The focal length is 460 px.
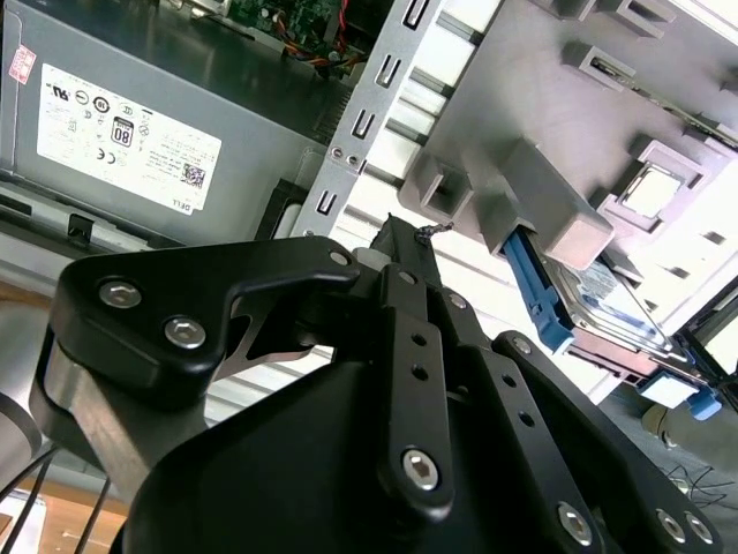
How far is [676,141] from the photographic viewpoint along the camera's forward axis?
13.40 inches

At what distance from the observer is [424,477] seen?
6.3 cm

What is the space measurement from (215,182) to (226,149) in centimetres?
1.8

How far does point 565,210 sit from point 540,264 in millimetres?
73

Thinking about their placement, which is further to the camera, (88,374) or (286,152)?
(286,152)

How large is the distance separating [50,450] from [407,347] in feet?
1.795

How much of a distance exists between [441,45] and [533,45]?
6.3cm

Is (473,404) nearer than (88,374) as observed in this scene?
No

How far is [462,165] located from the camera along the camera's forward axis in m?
0.359

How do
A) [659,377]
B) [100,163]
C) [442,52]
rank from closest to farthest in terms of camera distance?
[100,163]
[659,377]
[442,52]

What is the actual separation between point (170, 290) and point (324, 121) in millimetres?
169

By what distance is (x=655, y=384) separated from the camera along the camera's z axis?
0.267 m

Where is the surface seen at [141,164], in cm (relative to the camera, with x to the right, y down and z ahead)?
(-10.4, -5.1, 20.9)

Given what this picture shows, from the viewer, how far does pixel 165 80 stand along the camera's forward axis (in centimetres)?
18.9

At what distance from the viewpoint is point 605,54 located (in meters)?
0.290

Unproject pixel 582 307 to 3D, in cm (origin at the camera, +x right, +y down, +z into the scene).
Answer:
(12.9, 2.0, 27.2)

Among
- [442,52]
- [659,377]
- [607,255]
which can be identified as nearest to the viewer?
[659,377]

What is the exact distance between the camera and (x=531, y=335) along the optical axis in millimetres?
451

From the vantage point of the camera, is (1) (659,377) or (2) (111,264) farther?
(1) (659,377)

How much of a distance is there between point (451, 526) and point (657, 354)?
0.845 ft

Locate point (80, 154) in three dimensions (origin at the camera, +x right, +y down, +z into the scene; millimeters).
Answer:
(-132, -55, 207)

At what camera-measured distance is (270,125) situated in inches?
7.77

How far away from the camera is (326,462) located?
0.219ft
